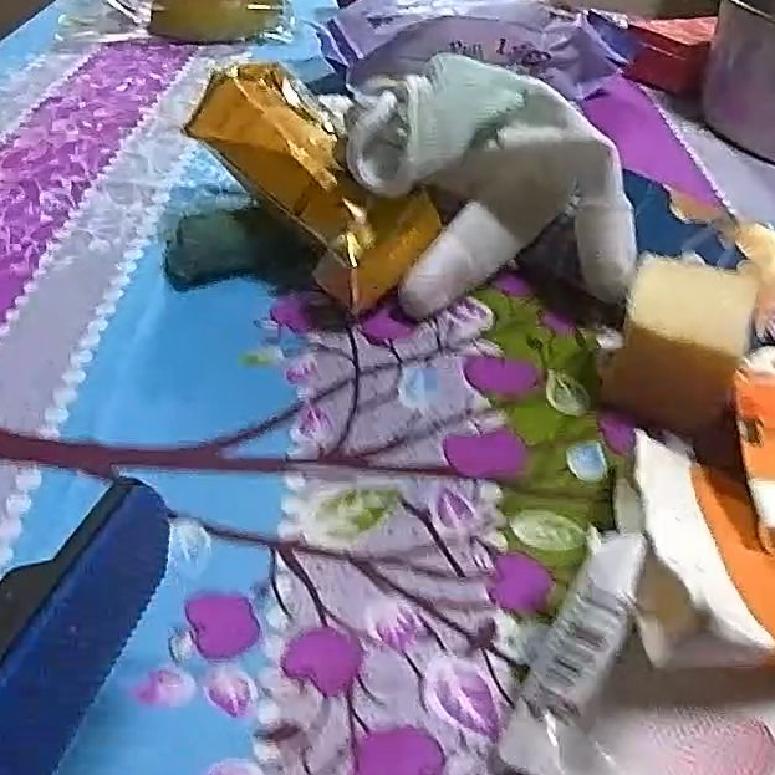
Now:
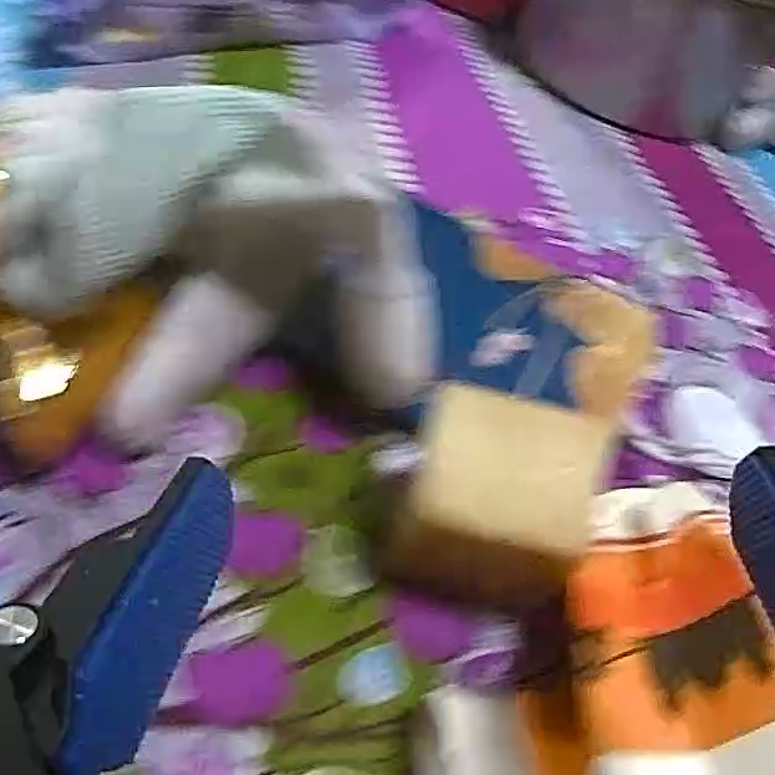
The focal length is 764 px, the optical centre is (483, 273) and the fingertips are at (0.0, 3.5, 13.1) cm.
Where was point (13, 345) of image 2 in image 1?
[350, 220]
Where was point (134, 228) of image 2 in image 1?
[449, 141]
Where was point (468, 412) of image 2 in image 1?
[663, 269]
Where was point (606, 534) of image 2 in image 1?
[760, 369]
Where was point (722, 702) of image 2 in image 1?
out of view
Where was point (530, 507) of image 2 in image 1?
[705, 322]
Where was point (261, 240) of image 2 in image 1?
[528, 171]
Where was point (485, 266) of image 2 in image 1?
[679, 211]
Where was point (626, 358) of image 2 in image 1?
out of view
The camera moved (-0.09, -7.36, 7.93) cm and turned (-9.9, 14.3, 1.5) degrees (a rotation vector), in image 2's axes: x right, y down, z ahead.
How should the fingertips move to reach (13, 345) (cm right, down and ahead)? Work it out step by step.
Match in image 1: (350, 220)
Lens distortion: large, but it has little effect on this depth
With the camera's turn undone = (350, 220) rotated by (9.9, -14.3, -1.5) degrees = (129, 80)
Shift in y = 80 - 345 = -265 px
Pixels from centre = 80 - 273 = -193 px
Depth = (focal length * move down - pixels from centre * move ahead) / shift = (764 * (-7.36) - (-193) * 7.93) / (-265) = (-5623.04 - (-1530.49)) / (-265) = -4092.55 / (-265) = 15.4 cm
Right of the camera ~ -11.1 cm
Down from the camera ~ 1.7 cm
From the fingertips = (right, down, depth) - fingertips = (-11.1, 1.7, 15.4) - (0.0, 3.5, 13.1) = (-11.1, -1.8, 2.3) cm
Between the fingers? no
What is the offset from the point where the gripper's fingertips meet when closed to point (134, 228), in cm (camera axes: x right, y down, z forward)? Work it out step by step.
Match in image 1: (449, 141)
Lens distortion: large, but it has little effect on this depth
With the camera's turn undone = (449, 141) rotated by (9.9, -14.3, -1.5) degrees = (239, -7)
Shift in y = -7 - 228 = -235 px
Pixels from centre = -7 - 273 = -280 px
Depth = (focal length * move down - pixels from centre * move ahead) / shift = (764 * (-7.36) - (-280) * 7.93) / (-235) = (-5623.04 - (-2220.4)) / (-235) = -3402.64 / (-235) = 14.5 cm
Right of the camera ~ -7.2 cm
Down from the camera ~ -0.9 cm
From the fingertips = (right, down, depth) - fingertips = (-7.2, -0.9, 14.5) - (0.0, 3.5, 13.1) = (-7.2, -4.4, 1.4) cm
Between the fingers? no
